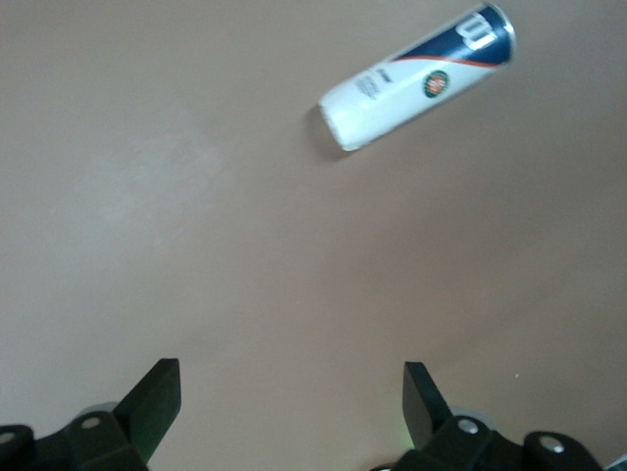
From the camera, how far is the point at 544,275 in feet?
1.861

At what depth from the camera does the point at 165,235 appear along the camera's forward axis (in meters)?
0.512

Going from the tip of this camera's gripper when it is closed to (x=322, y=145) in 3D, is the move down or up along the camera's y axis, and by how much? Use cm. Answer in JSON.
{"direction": "up", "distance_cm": 18.4}

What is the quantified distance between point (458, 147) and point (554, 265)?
0.780 feet

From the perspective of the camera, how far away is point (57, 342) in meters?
0.547

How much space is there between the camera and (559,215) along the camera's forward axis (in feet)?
1.775

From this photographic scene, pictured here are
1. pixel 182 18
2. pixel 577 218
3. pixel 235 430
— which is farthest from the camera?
pixel 235 430

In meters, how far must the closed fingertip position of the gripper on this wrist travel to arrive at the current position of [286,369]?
0.444

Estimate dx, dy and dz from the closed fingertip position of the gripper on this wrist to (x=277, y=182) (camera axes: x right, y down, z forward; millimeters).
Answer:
(-41, -138, 337)

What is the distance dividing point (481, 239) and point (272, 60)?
1.223 feet

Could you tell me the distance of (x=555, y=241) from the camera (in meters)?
0.552

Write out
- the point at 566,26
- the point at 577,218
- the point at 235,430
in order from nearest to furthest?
the point at 566,26 < the point at 577,218 < the point at 235,430

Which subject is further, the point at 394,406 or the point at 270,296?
the point at 394,406

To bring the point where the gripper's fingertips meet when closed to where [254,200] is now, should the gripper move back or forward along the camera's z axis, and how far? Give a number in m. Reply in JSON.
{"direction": "forward", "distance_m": 0.342}

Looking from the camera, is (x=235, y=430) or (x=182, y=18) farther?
(x=235, y=430)

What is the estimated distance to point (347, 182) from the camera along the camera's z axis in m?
0.508

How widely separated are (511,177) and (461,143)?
8.8cm

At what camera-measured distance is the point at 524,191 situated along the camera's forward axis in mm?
527

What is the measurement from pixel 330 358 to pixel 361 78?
15.66 inches

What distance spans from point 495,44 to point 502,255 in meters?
0.288

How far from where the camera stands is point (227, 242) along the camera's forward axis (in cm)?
52.1

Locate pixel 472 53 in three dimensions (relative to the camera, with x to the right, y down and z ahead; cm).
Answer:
(16.8, -20.0, 40.5)

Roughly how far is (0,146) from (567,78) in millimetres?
723

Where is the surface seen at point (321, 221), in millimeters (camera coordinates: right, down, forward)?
(7, -25, 521)

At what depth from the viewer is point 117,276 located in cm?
52.4

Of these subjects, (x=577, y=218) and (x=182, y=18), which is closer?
(x=182, y=18)

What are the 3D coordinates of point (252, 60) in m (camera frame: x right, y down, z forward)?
(-0.078, -0.217, 0.457)
